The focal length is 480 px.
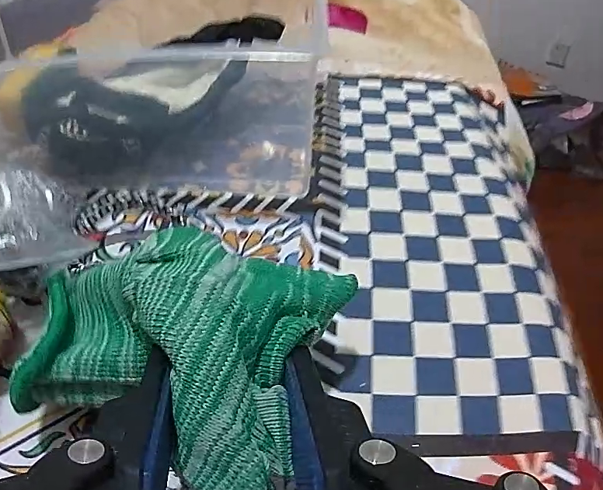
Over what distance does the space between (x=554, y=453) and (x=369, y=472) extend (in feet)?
0.330

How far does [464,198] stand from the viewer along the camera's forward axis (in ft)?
0.725

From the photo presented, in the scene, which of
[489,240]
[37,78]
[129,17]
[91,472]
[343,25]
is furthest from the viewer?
[343,25]

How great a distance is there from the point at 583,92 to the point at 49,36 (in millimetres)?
1943

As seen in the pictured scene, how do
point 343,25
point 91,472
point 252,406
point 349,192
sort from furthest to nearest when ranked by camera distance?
point 343,25, point 349,192, point 252,406, point 91,472

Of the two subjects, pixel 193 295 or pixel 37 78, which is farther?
pixel 37 78

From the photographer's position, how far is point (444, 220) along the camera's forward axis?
21.0 centimetres

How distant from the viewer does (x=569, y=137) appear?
1327 millimetres

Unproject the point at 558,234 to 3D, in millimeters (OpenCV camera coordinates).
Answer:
(725, -30, 1213)

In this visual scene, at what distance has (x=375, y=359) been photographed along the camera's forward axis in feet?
0.528

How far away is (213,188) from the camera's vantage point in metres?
0.216

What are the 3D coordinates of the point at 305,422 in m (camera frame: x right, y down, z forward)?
(0.002, 0.034, 0.087)

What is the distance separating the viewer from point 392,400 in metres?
0.150

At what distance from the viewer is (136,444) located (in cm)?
7.8

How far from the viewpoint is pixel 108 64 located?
0.552 feet

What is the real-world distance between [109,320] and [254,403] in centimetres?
4.8

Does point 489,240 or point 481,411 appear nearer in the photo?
point 481,411

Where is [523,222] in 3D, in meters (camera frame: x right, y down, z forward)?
(0.107, -0.011, 0.213)

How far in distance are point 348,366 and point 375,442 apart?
0.261ft

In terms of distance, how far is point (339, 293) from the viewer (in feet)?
0.420

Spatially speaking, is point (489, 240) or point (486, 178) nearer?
point (489, 240)

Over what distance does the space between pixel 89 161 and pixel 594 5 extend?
1887mm
